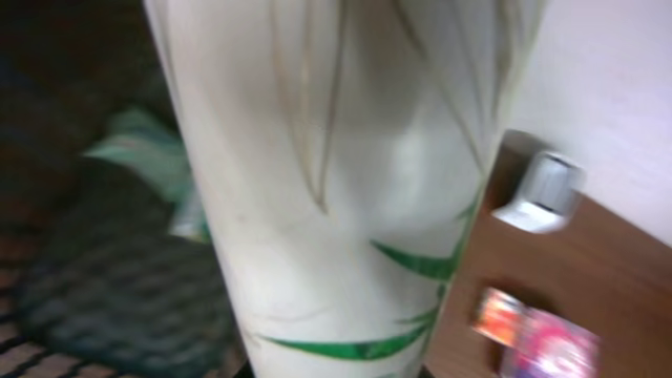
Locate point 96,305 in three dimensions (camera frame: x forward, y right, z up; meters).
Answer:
(0.374, -0.268, -0.128)

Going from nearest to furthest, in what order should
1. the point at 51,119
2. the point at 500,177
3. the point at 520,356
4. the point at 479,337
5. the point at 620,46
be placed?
the point at 51,119
the point at 620,46
the point at 520,356
the point at 479,337
the point at 500,177

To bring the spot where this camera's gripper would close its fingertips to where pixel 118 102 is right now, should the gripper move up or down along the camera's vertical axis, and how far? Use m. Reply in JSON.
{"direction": "up", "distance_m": 0.136}

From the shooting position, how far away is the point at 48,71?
30.3 cm

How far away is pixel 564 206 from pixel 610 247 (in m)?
0.23

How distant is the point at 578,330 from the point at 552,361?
0.08 metres

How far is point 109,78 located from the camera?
0.37m

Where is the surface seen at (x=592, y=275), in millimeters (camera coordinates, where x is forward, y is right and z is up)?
(658, 498, -168)

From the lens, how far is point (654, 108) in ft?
1.49

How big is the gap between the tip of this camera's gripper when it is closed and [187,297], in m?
0.37

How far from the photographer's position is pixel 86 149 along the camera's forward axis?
38.1 centimetres

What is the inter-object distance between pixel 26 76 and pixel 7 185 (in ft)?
0.36

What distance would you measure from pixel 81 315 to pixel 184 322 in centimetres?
10.6

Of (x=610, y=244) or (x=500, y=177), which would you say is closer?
(x=500, y=177)

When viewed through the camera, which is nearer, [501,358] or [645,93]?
[645,93]

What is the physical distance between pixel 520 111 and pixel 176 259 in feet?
1.81

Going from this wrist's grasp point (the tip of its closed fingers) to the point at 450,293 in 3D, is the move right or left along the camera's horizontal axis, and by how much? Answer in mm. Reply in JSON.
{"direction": "right", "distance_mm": 185}

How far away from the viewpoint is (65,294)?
0.37 m

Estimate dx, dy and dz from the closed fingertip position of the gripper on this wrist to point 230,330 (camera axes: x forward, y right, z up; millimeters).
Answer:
(323, -131, -140)

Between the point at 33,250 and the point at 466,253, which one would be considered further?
the point at 466,253

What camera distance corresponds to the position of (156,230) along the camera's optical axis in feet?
1.33

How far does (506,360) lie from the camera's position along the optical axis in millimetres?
561

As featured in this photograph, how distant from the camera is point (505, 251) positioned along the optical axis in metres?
0.60

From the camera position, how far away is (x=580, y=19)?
1.265ft

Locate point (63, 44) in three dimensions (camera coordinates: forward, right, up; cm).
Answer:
(30.5, -24.8, 13.1)

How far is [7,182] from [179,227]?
16.0cm

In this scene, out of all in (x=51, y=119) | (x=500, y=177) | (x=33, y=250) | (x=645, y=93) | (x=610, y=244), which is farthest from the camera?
(x=610, y=244)
